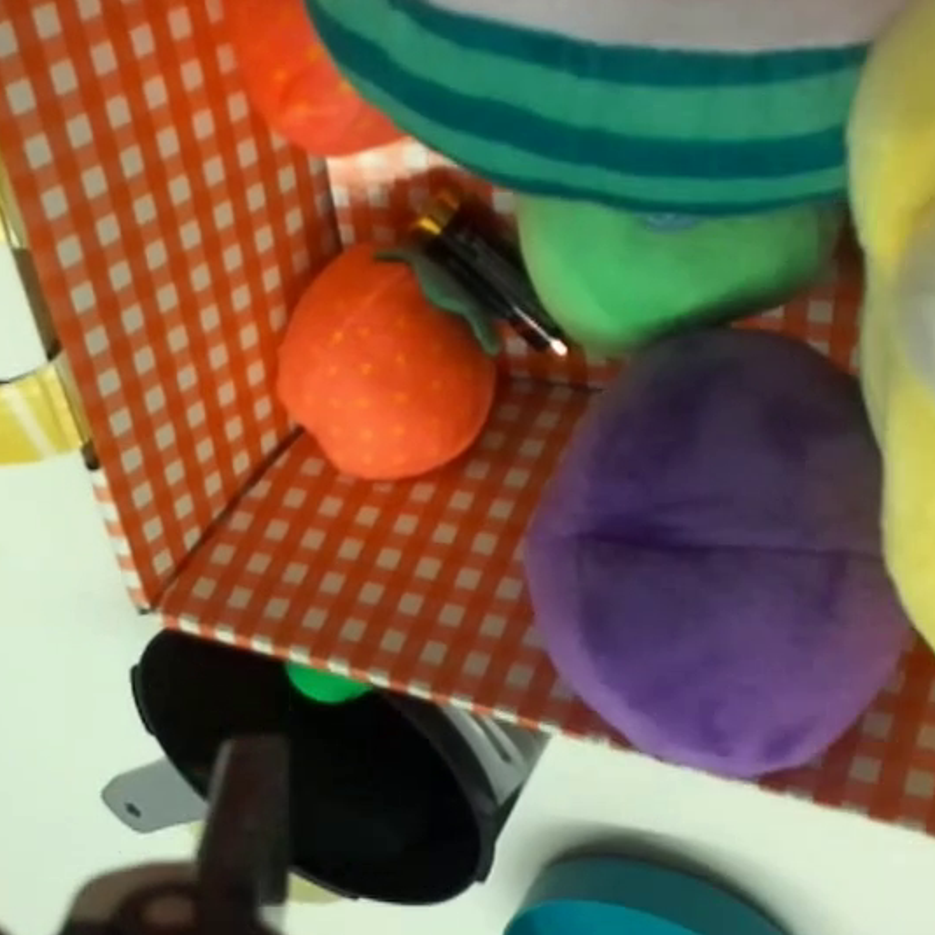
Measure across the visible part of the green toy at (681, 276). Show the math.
True size ≈ 5.3 cm
Endpoints: (528, 272), (812, 281)
Size in the image = √((812 - 528)² + (281 - 272)²) = 284 px
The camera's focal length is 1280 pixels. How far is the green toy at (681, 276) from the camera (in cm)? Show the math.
Distance = focal length · true size / size in the image = 1280 · 5.3 / 284 = 23.9 cm
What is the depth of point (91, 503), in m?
0.479
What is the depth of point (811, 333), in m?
0.296
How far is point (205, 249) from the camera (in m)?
0.296
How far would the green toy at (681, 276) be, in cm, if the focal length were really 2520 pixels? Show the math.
Distance = focal length · true size / size in the image = 2520 · 5.3 / 284 = 47.0 cm
